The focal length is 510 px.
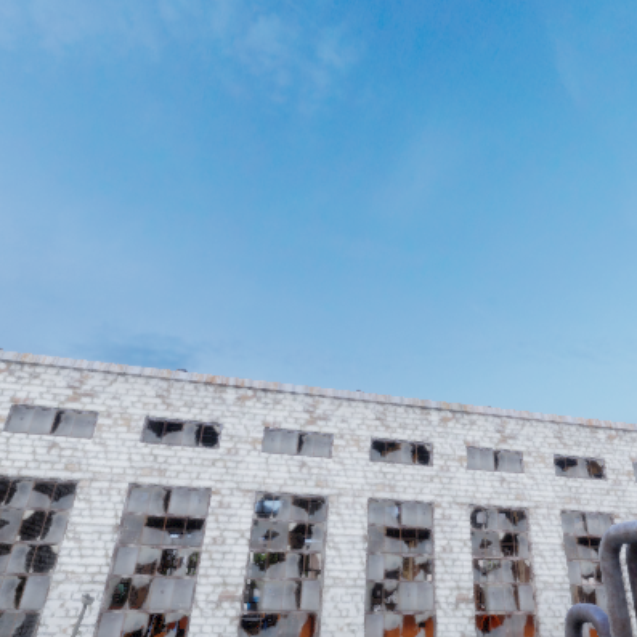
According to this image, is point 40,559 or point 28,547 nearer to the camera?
point 28,547

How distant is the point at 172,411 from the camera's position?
2128 cm

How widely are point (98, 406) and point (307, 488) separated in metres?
8.55

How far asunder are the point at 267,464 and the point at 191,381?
4.56m

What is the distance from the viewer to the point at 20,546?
84.1 feet

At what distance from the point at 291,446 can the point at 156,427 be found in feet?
26.4

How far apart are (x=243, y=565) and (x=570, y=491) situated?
48.3 ft

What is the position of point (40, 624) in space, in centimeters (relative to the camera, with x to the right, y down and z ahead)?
(-862, 989, 1755)

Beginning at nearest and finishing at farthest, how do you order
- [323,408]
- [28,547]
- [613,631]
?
[613,631]
[323,408]
[28,547]

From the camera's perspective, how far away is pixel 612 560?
545 inches

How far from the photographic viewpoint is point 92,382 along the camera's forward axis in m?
21.4

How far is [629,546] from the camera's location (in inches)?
559

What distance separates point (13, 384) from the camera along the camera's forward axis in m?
20.9

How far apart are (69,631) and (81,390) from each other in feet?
26.7

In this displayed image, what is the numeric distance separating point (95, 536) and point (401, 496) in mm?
11295

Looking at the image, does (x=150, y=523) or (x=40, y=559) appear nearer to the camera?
(x=40, y=559)

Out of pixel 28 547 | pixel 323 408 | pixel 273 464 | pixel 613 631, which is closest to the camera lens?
pixel 613 631

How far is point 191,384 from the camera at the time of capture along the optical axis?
21899 mm

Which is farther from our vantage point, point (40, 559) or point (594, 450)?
point (40, 559)

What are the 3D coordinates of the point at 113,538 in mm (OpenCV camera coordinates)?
(-6954, 7812, 18936)

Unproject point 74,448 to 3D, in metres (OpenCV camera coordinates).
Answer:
(-8.66, 4.91, 20.15)

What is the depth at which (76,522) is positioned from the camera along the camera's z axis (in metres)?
19.0

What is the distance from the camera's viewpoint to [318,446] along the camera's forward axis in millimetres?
29568
